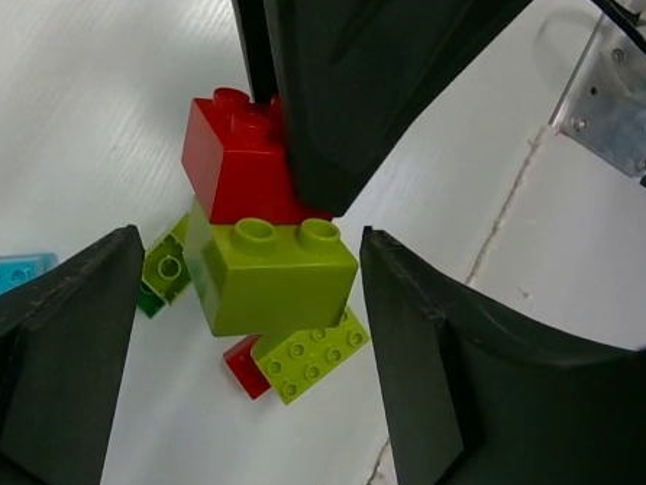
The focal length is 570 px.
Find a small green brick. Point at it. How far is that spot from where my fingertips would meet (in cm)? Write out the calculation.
Where the fingertips would meet: pixel (249, 242), depth ≈ 14.9 cm
Small green brick: pixel (264, 278), depth ≈ 11.9 cm
Ahead = object depth − fingertip depth = 11.9 − 14.9 = -3.0 cm
Right of the fingertips ≈ 0.5 cm
Down from the fingertips ≈ 0.4 cm
Distance = √(ahead² + right² + down²) = √((-3.0)² + 0.5² + 0.4²) = 3.1 cm
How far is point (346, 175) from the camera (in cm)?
12.7
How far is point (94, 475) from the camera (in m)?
0.115
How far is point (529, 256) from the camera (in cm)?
41.7
